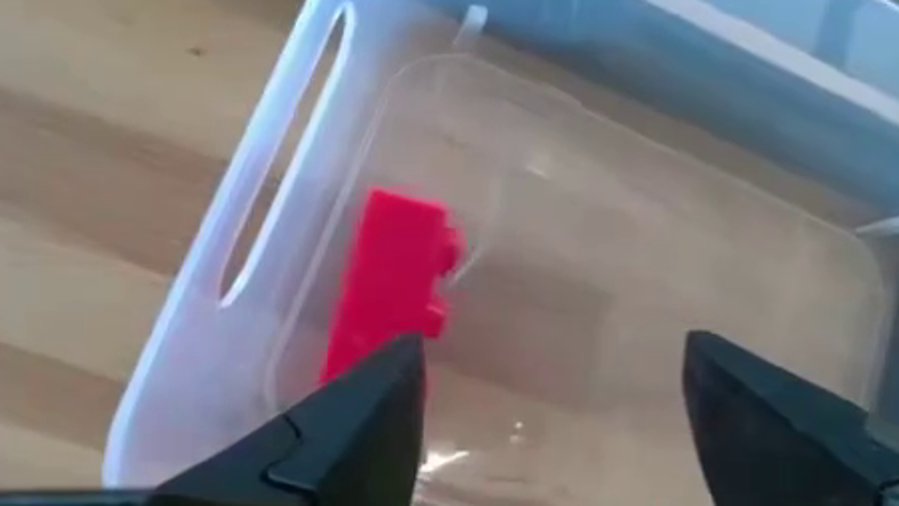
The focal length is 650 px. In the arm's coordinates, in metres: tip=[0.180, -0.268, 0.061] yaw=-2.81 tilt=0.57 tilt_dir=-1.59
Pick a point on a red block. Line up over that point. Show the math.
Red block: pixel (384, 287)
Going straight down, the gripper lands at: (481, 358)
Gap right in the image ≈ -0.029 m
Gap up in the image ≈ 0.015 m
Image right, in the arm's axes = (cos(yaw), sin(yaw)) = (cos(-2.81), sin(-2.81)) = (-0.946, -0.326)
Image up, in the arm's axes = (-sin(yaw), cos(yaw)) = (0.326, -0.946)
Move = gap right × image right + gap up × image up = -0.029 × (-0.946, -0.326) + 0.015 × (0.326, -0.946) = (0.032, -0.005) m
Goal = tip + move = (0.180, -0.268) + (0.032, -0.005) = (0.212, -0.273) m
Distance to move = √(0.032² + (-0.005)²) = 0.032 m
Lined up before the move (within 0.02 m)? 0.032 ≥ 0.02, so no
